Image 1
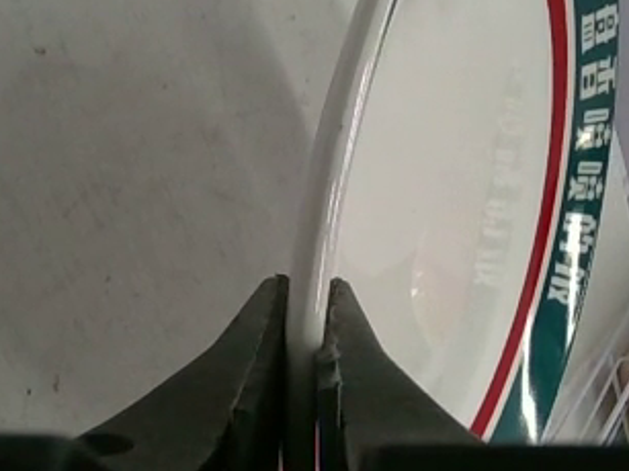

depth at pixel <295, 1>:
32.4 centimeters
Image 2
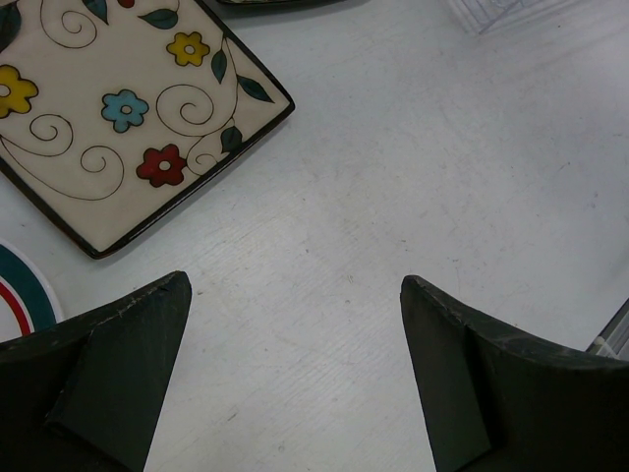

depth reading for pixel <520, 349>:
7.6 centimeters
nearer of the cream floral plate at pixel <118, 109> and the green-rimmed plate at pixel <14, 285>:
the green-rimmed plate
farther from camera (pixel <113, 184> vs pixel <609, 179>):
pixel <609, 179>
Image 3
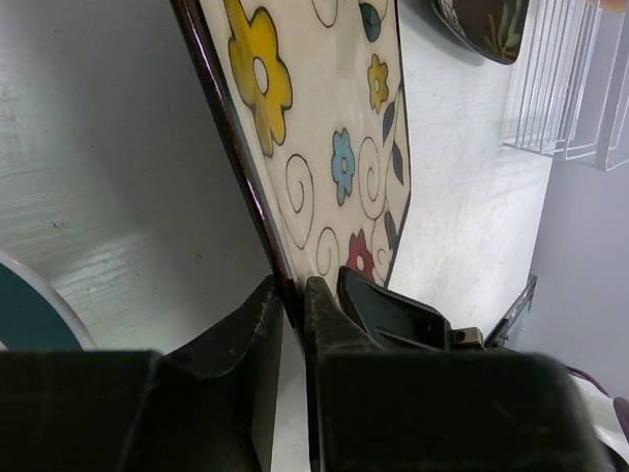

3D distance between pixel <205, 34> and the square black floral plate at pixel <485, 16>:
34.2 centimeters
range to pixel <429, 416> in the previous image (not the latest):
11.6 centimeters
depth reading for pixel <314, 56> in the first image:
33.1 centimeters
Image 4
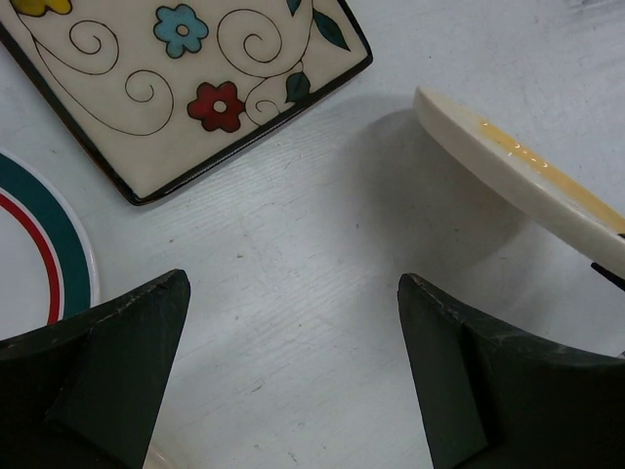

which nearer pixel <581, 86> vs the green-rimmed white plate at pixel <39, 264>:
the green-rimmed white plate at pixel <39, 264>
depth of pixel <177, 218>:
26.2 centimeters
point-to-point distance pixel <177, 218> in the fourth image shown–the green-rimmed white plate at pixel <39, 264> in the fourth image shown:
8.5 centimeters
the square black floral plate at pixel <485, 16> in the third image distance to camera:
35.3 centimeters
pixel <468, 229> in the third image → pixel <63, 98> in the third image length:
44.6 centimeters
